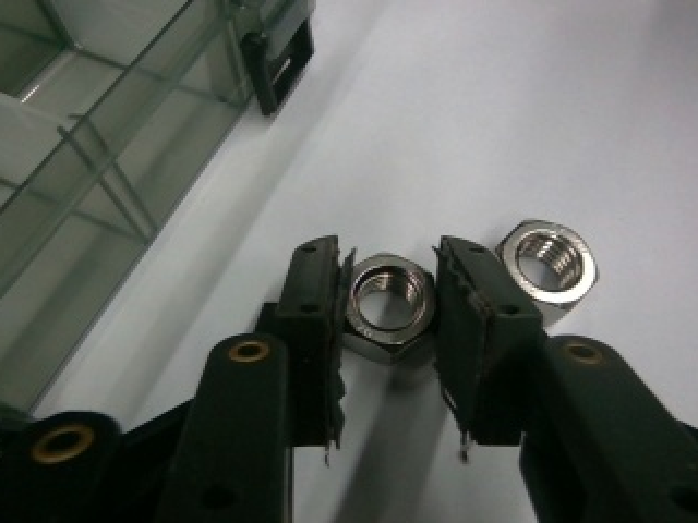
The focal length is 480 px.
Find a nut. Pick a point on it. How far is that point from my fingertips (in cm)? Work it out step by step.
Where the fingertips would meet: pixel (385, 293), depth ≈ 11.4 cm
Nut: pixel (542, 242), depth ≈ 10.8 cm
Ahead = object depth − fingertip depth = 10.8 − 11.4 = -0.6 cm
Right of the fingertips ≈ 3.6 cm
Down from the fingertips ≈ -1.2 cm
Total distance = √(ahead² + right² + down²) = √((-0.6)² + 3.6² + (-1.2)²) = 3.8 cm
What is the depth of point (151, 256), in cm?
11.6
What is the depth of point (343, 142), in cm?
13.2
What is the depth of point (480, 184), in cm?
12.6
